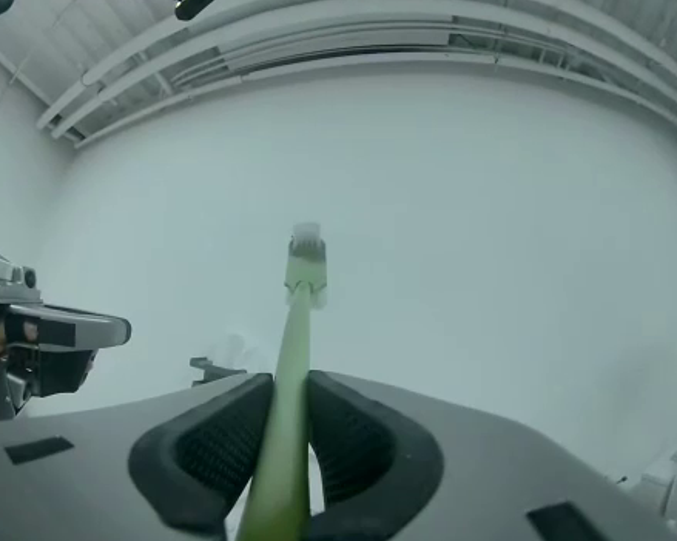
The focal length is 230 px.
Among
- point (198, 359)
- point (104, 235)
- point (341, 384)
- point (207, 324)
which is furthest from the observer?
point (104, 235)

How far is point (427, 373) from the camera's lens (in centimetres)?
66.0

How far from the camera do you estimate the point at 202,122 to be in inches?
43.48

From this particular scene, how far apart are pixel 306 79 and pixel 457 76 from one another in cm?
89.9

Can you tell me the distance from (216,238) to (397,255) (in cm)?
68.1

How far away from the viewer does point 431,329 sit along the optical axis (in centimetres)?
69.9

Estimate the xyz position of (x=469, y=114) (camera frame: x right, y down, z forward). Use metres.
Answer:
(0.674, -0.742, 0.967)

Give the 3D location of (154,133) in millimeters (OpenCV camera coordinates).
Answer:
(-1248, -970, 1150)

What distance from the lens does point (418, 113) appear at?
982 millimetres

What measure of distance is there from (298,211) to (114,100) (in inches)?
95.70

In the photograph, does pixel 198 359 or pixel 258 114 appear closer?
pixel 198 359

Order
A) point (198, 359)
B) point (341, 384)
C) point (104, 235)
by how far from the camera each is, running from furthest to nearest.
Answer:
1. point (104, 235)
2. point (198, 359)
3. point (341, 384)

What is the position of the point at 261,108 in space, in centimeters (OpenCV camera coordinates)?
(-40.1, -91.1, 108.0)

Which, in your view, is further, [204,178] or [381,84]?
[381,84]

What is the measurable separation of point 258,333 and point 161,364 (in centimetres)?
42.1

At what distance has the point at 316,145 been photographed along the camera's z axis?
95.3cm

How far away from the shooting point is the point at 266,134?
100.4 centimetres

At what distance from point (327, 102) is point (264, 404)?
133.4cm

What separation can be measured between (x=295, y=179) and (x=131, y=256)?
2.835 ft

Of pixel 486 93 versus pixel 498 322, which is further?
pixel 486 93

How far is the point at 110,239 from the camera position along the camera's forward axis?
889mm

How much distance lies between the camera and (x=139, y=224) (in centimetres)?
89.5

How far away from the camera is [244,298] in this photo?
0.747 metres
